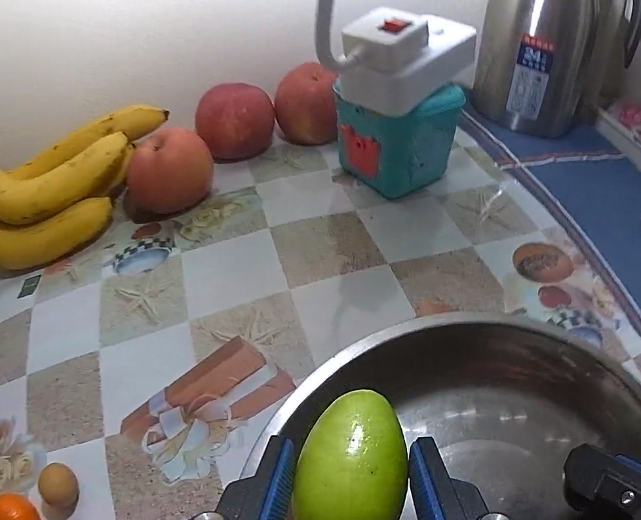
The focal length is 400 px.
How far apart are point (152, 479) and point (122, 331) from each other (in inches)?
4.06

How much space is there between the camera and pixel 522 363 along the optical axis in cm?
19.2

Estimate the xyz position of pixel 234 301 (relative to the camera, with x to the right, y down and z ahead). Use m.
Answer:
(-0.054, 0.025, 0.250)

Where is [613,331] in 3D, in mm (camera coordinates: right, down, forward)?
(200, 39, 219)

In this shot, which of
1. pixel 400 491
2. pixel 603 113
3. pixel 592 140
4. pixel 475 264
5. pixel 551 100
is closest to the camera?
pixel 400 491

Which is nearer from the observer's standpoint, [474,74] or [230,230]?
[230,230]

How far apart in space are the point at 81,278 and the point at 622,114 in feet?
2.205

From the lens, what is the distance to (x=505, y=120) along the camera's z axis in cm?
39.9

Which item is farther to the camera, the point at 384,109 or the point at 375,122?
the point at 375,122

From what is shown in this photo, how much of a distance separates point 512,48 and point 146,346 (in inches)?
16.77

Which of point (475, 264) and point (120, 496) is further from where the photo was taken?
point (475, 264)

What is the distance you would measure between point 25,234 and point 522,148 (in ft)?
1.559

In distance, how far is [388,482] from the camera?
0.325 feet

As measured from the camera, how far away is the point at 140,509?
0.542 feet

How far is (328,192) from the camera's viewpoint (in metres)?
0.321

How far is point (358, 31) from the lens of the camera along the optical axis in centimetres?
21.1

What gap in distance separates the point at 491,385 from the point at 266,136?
281 millimetres

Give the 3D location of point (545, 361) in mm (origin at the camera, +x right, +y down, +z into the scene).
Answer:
(121, 50, 187)

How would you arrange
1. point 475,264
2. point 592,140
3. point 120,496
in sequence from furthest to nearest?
point 592,140, point 475,264, point 120,496

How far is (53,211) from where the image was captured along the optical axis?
282 millimetres

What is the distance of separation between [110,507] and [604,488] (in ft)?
0.762

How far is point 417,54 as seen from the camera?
22.3cm

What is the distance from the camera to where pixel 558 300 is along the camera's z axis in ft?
0.779
